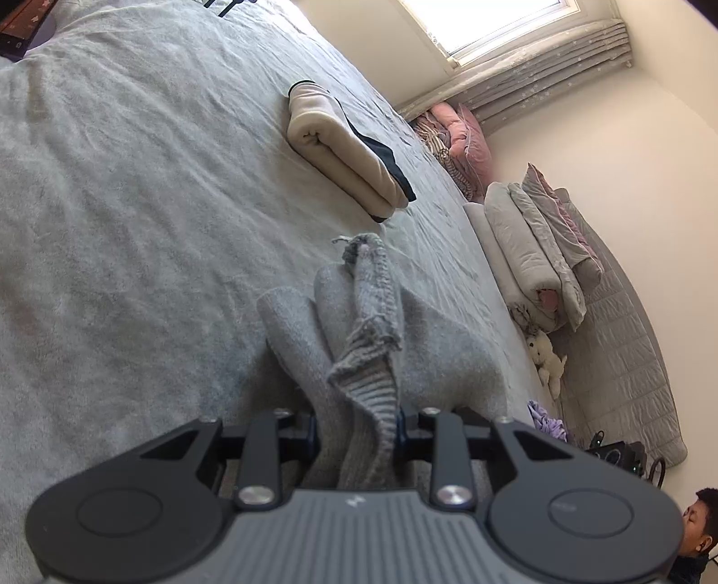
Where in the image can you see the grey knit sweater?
(359, 324)

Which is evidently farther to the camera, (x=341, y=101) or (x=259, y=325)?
(x=341, y=101)

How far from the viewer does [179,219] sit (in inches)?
7.22

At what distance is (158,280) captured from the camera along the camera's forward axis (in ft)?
0.508

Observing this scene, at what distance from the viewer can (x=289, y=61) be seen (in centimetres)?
53.4

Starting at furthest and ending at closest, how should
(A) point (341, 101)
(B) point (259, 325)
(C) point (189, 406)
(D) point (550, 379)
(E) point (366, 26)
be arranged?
(E) point (366, 26) → (D) point (550, 379) → (A) point (341, 101) → (B) point (259, 325) → (C) point (189, 406)

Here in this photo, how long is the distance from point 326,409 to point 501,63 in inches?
108.88

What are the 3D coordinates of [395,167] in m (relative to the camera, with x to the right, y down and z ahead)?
(0.054, -0.183, 0.473)

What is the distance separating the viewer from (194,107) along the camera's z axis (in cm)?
23.9

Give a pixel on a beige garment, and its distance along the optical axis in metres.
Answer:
(346,151), 0.375 metres

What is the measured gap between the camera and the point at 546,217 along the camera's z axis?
1.357 m

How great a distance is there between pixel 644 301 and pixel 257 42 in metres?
1.999

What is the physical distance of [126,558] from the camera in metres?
0.033

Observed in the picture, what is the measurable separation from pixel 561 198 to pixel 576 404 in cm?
129.1

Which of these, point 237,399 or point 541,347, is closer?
point 237,399

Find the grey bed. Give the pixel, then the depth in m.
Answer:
[133, 201], 0.157 m

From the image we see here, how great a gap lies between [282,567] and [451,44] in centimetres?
295.8

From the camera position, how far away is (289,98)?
1.410ft

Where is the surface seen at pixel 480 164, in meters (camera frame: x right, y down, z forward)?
(0.799, -0.854, 2.028)

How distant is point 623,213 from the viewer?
1.596 m
